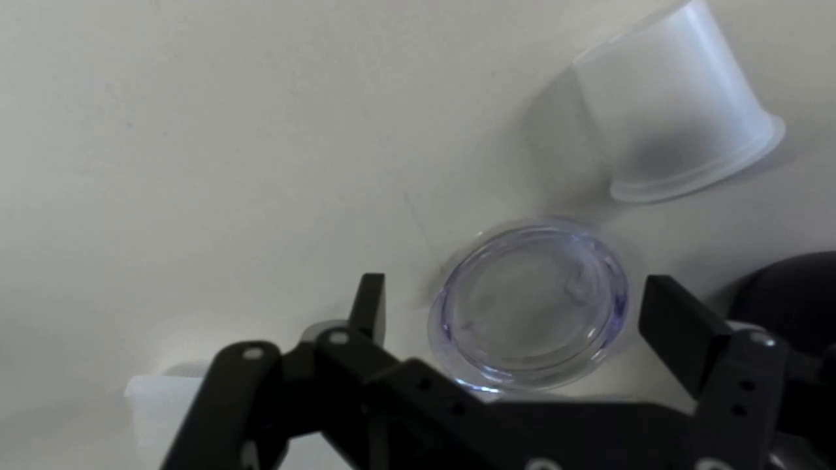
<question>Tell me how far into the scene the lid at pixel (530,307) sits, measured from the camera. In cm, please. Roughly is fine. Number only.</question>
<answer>20</answer>
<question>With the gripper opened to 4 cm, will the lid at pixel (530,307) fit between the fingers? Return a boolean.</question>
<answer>false</answer>
